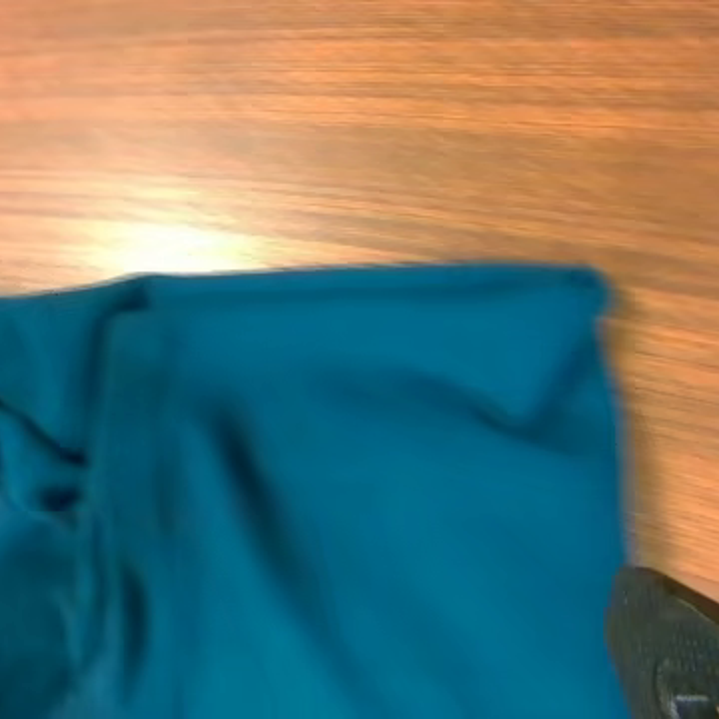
Give the lateral move that would center the gripper on the blue garment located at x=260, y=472. -> The horizontal offset in the image from the tool tip to the blue garment is 2.0 cm to the left.
Robot self-check: advance 8 cm in gripper direction; still short of the blue garment? -> yes
